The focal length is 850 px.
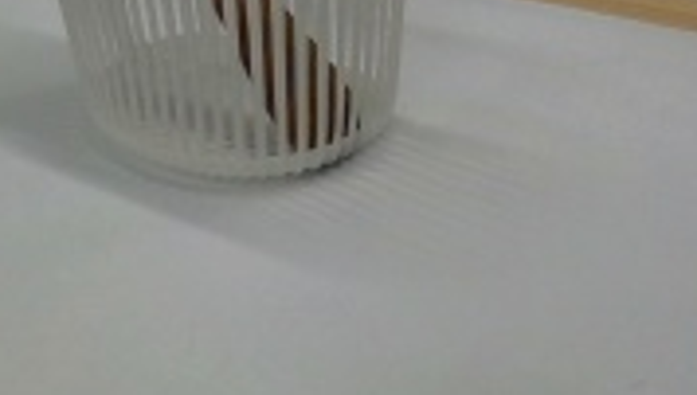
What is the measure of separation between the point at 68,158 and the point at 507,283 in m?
0.172

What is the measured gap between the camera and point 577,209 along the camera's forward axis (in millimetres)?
293

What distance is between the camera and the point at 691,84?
362 millimetres

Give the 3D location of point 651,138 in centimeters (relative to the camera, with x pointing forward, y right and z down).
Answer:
(32.7, 10.9, -2.1)

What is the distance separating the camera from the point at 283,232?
282mm

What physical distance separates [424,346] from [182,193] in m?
0.110

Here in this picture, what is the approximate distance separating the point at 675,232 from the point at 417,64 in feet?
0.465

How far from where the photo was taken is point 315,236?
280 millimetres

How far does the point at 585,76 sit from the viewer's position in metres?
0.371

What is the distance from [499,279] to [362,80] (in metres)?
0.085

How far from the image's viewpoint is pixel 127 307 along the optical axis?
252 mm

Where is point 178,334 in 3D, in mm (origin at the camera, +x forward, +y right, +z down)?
(242, -50, 40)

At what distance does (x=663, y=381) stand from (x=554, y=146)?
0.383ft

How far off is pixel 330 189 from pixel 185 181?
0.053m

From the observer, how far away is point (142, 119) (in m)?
0.298

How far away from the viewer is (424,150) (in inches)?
12.72

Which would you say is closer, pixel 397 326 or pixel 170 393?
pixel 170 393

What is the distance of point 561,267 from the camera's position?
0.267 metres

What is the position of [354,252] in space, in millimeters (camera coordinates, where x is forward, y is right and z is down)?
(273, 1, 18)
